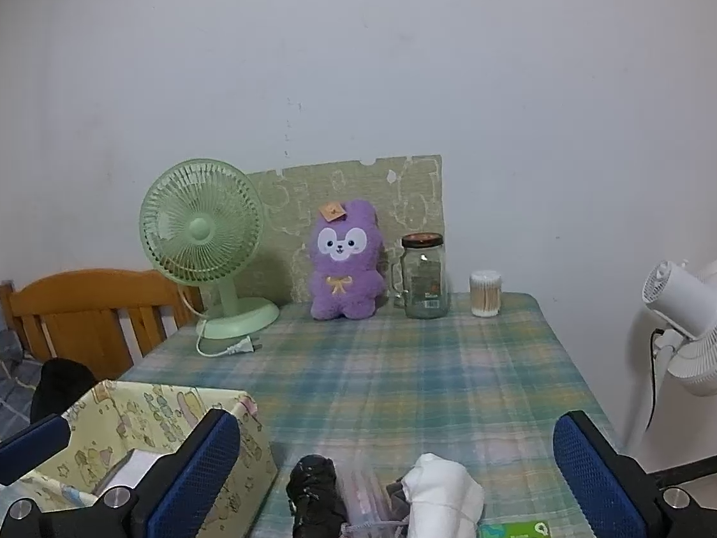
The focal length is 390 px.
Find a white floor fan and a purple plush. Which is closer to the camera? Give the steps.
White floor fan: at (716, 311), depth ~ 55.3 cm
Purple plush: at (347, 283), depth ~ 69.8 cm
Comparison: 55.3 < 69.8
Answer: white floor fan
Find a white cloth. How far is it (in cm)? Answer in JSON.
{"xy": [447, 499], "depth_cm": 22.5}
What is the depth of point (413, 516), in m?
0.222
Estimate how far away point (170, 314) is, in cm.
86.6
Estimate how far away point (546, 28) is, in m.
0.600
